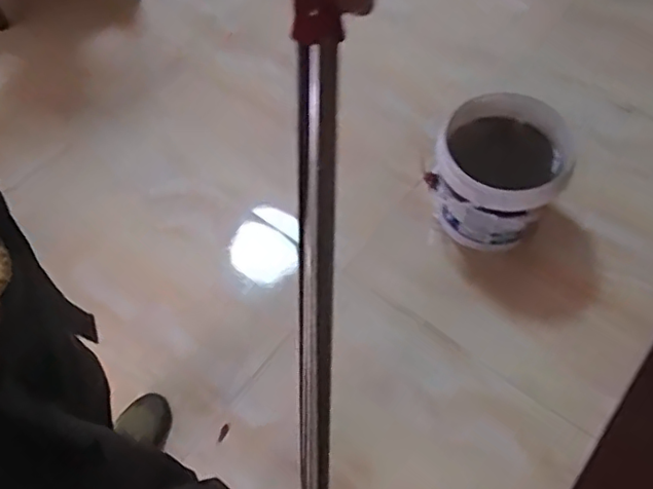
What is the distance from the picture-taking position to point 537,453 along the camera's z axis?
1.151 m

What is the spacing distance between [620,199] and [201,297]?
986 millimetres

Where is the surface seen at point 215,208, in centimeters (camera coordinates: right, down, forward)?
(-27.3, -9.0, 151.4)

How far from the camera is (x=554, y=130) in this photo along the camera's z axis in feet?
4.047

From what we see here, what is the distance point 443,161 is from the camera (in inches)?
47.13

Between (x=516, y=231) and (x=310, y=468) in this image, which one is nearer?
(x=310, y=468)

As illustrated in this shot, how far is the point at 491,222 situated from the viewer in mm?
1255

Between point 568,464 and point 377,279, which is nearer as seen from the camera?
point 568,464

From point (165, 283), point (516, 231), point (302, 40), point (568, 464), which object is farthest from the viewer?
point (165, 283)

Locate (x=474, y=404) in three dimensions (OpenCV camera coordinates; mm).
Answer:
(292, 315, 1208)

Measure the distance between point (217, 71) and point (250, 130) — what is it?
25.7cm

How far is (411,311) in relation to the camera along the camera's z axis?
133.7cm

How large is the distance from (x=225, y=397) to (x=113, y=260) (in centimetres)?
45.9

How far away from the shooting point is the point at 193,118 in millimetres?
1682

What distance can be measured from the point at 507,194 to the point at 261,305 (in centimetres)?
57.5

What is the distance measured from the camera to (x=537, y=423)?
1182mm

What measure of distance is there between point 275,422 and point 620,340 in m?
0.727

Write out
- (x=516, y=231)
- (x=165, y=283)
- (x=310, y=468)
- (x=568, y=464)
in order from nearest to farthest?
(x=310, y=468), (x=568, y=464), (x=516, y=231), (x=165, y=283)

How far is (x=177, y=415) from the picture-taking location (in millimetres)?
1221

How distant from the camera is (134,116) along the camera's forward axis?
67.38 inches

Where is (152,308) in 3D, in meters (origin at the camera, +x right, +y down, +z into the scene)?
(-0.391, 0.145, 1.387)

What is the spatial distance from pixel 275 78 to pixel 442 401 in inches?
36.72

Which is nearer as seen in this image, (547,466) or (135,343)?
(547,466)
